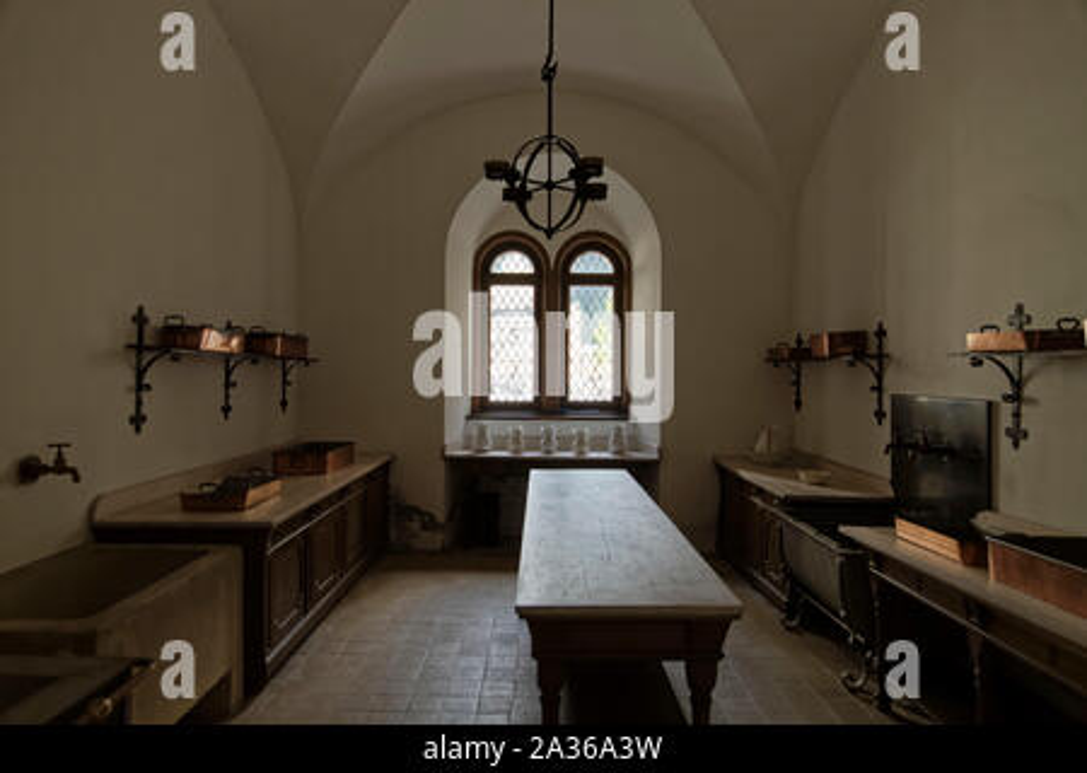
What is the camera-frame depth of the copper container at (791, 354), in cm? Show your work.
Edges: (765, 357), (810, 351)
Actual size across the view ~ 38.2 cm
Apparent size = sqrt((810 - 765)**2 + (357 - 351)**2) = 45 px
Focal length ~ 570 px
Depth = focal length * actual size / apparent size = 570 * 38.2 / 45 = 483.9 cm
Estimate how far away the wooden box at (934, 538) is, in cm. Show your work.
Edges: (894, 530), (985, 552)
Actual size across the view ~ 40.3 cm
Apparent size = sqrt((985 - 894)**2 + (552 - 530)**2) = 94 px
Depth = focal length * actual size / apparent size = 570 * 40.3 / 94 = 244.4 cm
